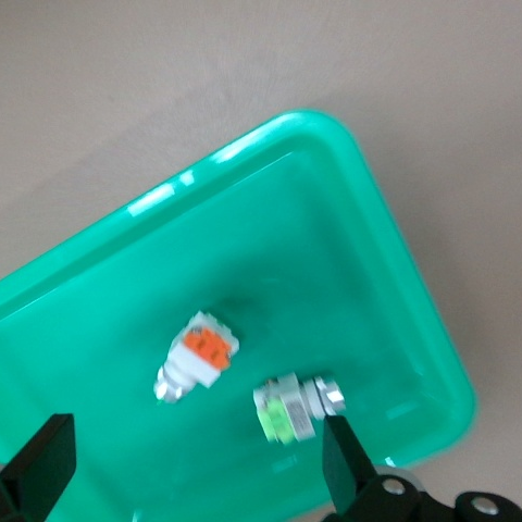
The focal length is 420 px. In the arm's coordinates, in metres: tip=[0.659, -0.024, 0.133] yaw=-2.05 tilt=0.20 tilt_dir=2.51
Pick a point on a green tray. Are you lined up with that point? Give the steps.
Green tray: at (273, 236)
Going straight down, the gripper lands at: (218, 295)
Offset right in the picture ≈ 0.039 m
Offset up in the picture ≈ 0.042 m
Picture right, in the arm's axes = (cos(yaw), sin(yaw)) = (cos(-2.05), sin(-2.05)) = (-0.461, -0.887)
Picture up, in the arm's axes = (-sin(yaw), cos(yaw)) = (0.887, -0.461)
Move = offset right · picture right + offset up · picture up = 0.039 · (-0.461, -0.887) + 0.042 · (0.887, -0.461) = (0.019, -0.054) m
Goal = tip + move = (0.659, -0.024) + (0.019, -0.054) = (0.678, -0.078) m
Distance to move = √(0.019² + (-0.054)²) = 0.057 m
Lined up (within 0.02 m)? 0.057 ≥ 0.02, so no
